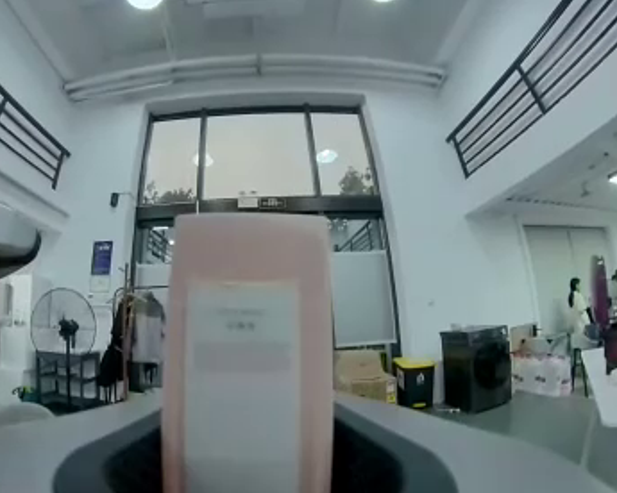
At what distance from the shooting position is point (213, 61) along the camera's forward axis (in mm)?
3095

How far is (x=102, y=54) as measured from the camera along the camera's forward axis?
311.3 centimetres

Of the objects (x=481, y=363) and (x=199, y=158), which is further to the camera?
(x=199, y=158)

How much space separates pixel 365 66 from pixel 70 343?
4.928 meters

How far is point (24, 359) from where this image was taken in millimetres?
1752

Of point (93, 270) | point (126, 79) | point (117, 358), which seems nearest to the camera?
point (117, 358)

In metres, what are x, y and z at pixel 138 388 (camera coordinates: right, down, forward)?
(-1.876, 1.613, 2.417)

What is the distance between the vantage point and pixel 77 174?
9.177 ft

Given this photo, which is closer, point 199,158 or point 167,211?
point 167,211

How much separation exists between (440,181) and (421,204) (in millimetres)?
514

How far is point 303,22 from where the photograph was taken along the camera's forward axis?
3493 mm

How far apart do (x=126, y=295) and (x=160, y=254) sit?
870mm

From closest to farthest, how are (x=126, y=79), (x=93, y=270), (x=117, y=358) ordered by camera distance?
(x=117, y=358), (x=93, y=270), (x=126, y=79)

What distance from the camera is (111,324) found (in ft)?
7.888

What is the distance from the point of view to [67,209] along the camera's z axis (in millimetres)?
2613

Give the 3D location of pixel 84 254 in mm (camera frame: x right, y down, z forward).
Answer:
(-2650, 67, 2554)

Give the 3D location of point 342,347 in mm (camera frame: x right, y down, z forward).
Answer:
(417, 1173, 3040)

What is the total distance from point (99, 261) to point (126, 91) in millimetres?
2489

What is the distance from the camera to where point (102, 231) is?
2.666 metres

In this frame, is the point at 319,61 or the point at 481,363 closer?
the point at 481,363

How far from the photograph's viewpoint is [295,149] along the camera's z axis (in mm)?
3721

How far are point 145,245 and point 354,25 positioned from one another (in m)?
4.494

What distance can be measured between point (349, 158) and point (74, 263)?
153.19 inches
